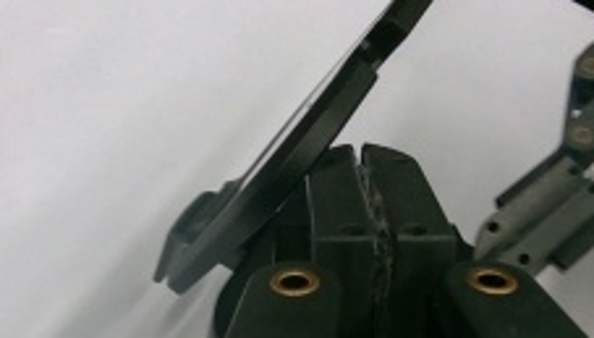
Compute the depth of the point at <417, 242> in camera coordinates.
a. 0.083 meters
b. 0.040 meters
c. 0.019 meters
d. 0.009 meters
a
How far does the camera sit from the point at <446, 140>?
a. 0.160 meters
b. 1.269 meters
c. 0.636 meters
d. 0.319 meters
d
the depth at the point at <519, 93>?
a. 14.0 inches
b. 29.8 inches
a
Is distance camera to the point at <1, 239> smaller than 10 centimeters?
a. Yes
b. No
b
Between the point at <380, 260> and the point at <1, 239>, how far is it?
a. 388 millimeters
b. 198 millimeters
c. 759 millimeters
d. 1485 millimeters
b
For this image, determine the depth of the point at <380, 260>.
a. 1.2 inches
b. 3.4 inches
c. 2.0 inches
b
